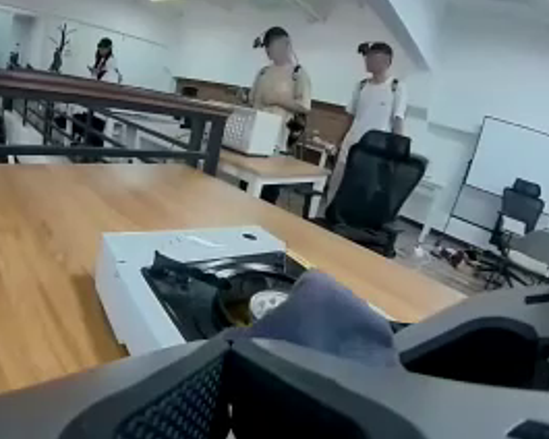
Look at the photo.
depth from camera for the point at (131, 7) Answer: 17.0 ft.
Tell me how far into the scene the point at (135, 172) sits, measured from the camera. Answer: 2.8 ft.
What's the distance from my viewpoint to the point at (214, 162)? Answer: 4.6 ft.
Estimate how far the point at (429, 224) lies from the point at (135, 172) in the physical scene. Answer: 12.5 ft.
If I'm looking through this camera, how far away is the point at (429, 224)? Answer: 12.6 ft.
